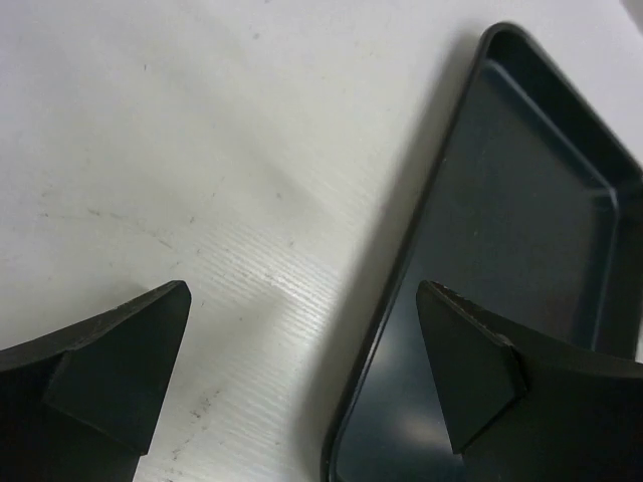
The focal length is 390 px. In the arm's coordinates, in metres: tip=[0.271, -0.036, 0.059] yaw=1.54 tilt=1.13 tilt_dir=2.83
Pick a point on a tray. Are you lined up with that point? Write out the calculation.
Tray: at (527, 223)
Going straight down, the gripper lands at: (255, 295)
Error right in the image ≈ 0.216 m
Error up in the image ≈ 0.059 m
Image right, in the arm's axes = (cos(yaw), sin(yaw)) = (cos(1.54), sin(1.54)) = (0.031, 1.000)
Image up, in the arm's axes = (-sin(yaw), cos(yaw)) = (-1.000, 0.031)
Move = error right · image right + error up · image up = 0.216 · (0.031, 1.000) + 0.059 · (-1.000, 0.031) = (-0.052, 0.218) m
New position = tip + move = (0.271, -0.036) + (-0.052, 0.218) = (0.219, 0.182) m
Distance to move = √((-0.052)² + 0.218²) = 0.224 m
Lined up (within 0.02 m)? 0.224 ≥ 0.02, so no
